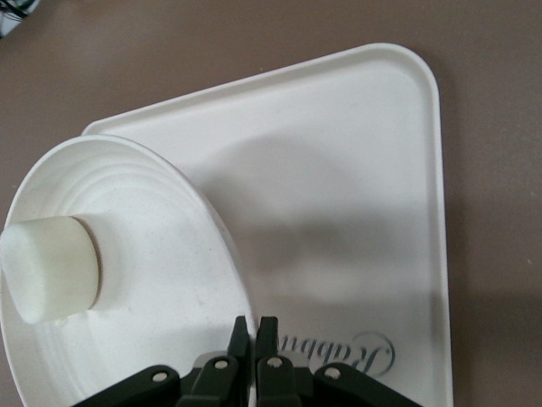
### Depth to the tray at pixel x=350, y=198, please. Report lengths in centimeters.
20.2 cm or so.

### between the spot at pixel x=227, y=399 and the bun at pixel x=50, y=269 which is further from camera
Farther: the bun at pixel x=50, y=269

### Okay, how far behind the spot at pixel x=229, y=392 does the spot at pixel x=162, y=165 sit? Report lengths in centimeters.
It's 5.9 cm farther away.

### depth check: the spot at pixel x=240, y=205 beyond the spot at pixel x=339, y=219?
yes

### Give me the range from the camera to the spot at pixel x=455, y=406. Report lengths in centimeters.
Estimated at 17.6 cm.

